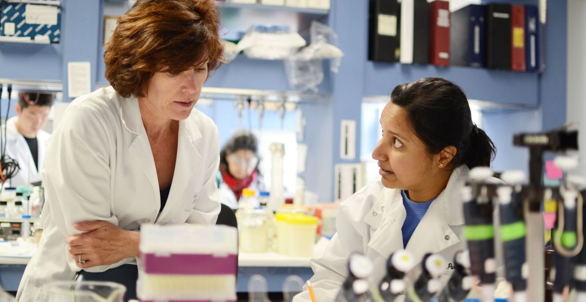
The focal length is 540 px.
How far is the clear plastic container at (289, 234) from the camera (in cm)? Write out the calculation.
Edges: (288, 212), (290, 256)
True size ≈ 20.7 cm
Size in the image = √((290 − 288)² + (256 − 212)²) = 44 px
Depth = focal length × true size ÷ size in the image = 540 × 20.7 ÷ 44 = 254.0 cm
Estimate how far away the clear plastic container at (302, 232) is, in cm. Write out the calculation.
Edges: (304, 214), (302, 257)
True size ≈ 19.8 cm
Size in the image = √((304 − 302)² + (257 − 214)²) = 43 px
Depth = focal length × true size ÷ size in the image = 540 × 19.8 ÷ 43 = 248.7 cm
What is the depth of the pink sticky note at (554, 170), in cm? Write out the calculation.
Edges: (552, 160), (552, 179)
True size ≈ 3.1 cm
Size in the image = 179 − 160 = 19 px
Depth = focal length × true size ÷ size in the image = 540 × 3.1 ÷ 19 = 88.1 cm
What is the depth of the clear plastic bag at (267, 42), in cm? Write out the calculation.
Edges: (239, 40), (304, 46)
True size ≈ 36.0 cm
Size in the image = √((304 − 239)² + (46 − 40)²) = 65 px
Depth = focal length × true size ÷ size in the image = 540 × 36.0 ÷ 65 = 299.1 cm
